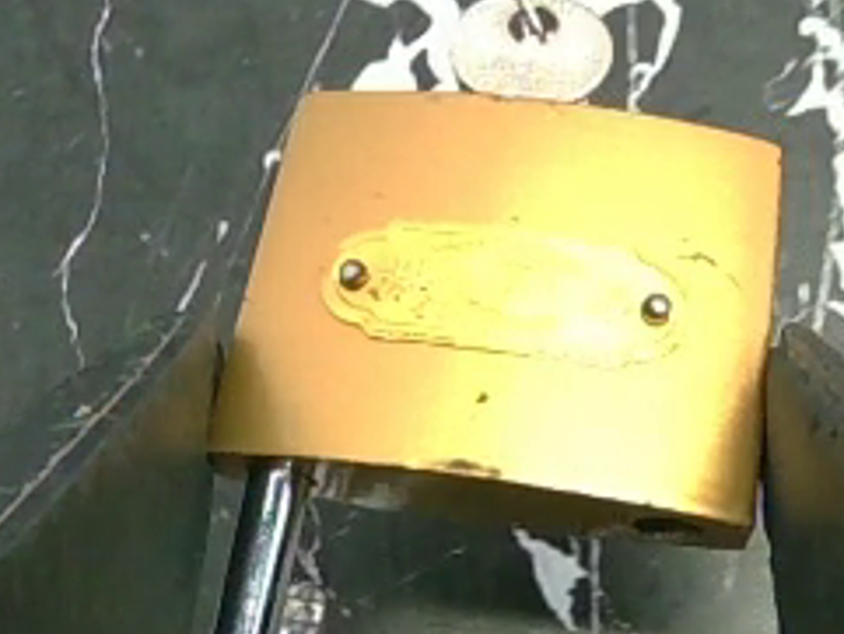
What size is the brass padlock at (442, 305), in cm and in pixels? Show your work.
Real size ~ 5.5 cm
Edge pixels: (248, 286), (768, 338)
Apparent size = sqrt((768 - 248)**2 + (338 - 286)**2) = 523 px
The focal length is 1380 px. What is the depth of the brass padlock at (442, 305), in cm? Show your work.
Distance = focal length * real size / apparent size = 1380 * 5.5 / 523 = 14.5 cm
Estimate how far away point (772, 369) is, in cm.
14.3
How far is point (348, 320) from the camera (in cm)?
14.2
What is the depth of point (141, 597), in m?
0.118
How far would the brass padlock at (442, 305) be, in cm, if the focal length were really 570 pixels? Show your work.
Distance = focal length * real size / apparent size = 570 * 5.5 / 523 = 6.0 cm
